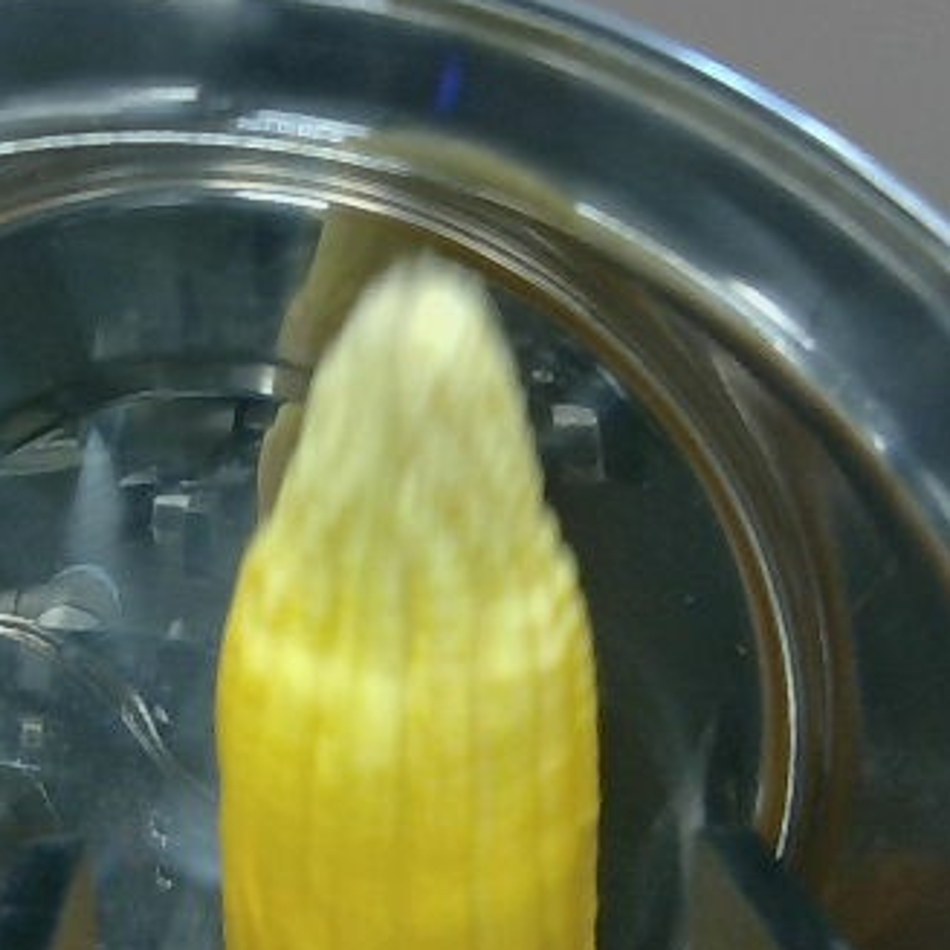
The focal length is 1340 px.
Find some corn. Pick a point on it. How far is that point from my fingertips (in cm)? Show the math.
Where the fingertips would meet: pixel (383, 893), depth ≈ 16.0 cm
Corn: pixel (404, 705), depth ≈ 16.0 cm
Forward = object depth - fingertip depth = 16.0 - 16.0 = 0.0 cm
Right of the fingertips ≈ 0.2 cm
Down from the fingertips ≈ -2.3 cm
Distance = √(forward² + right² + down²) = √(0.0² + 0.2² + (-2.3)²) = 2.3 cm
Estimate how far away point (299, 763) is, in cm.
16.5
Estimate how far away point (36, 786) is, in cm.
24.5
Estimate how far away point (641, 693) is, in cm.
22.9
